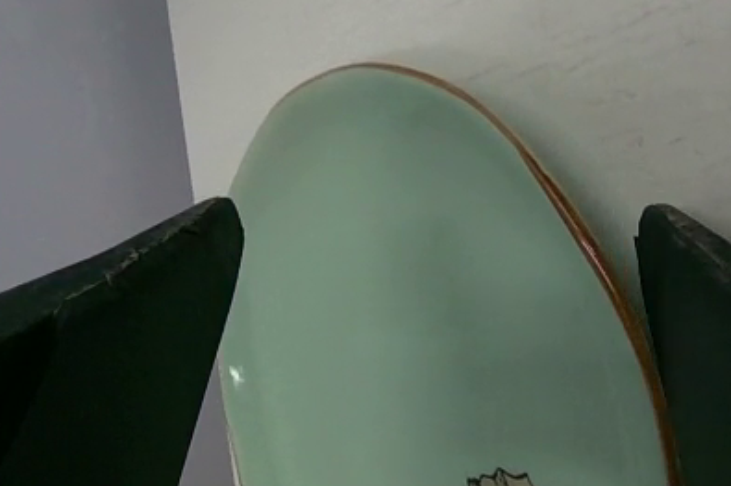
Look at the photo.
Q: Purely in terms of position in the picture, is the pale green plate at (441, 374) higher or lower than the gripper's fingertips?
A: lower
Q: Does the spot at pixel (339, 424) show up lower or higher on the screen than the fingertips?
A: lower
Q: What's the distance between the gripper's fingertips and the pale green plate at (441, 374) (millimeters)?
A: 83
